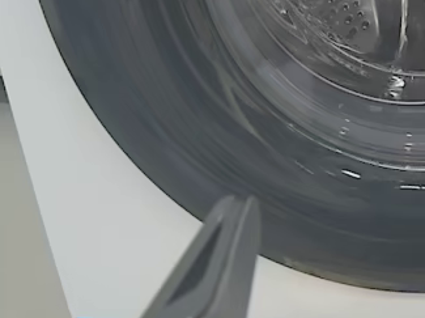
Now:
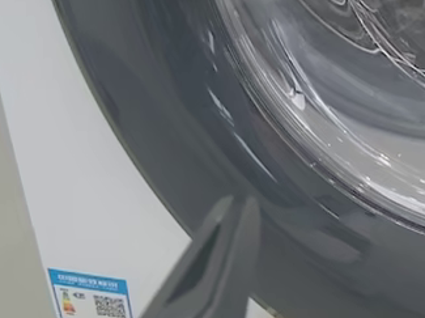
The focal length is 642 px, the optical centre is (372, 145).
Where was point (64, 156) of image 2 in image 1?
[86, 212]
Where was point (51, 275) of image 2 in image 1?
out of view
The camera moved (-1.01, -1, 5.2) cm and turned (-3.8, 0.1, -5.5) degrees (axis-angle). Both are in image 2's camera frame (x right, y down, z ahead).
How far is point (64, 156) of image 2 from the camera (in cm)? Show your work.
Match in image 1: (86, 212)
Lens distortion: small
With the camera's turn undone = (86, 212) rotated by (3.8, -0.1, 5.5) degrees = (83, 142)
Shift in x = 83 - 64 = 19 px
Pixels from centre = 83 - 372 = -289 px
Depth = (focal length * move right - pixels from centre * move ahead) / shift = (642 * (-1.01) - (-289) * 5.2) / 19 = (-648.42 - (-1502.8)) / 19 = 854.38 / 19 = 45.0 cm
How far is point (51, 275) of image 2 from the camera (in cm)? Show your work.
Match in image 1: out of view, so can't triangulate
Depth by eye ≈ 52.2 cm
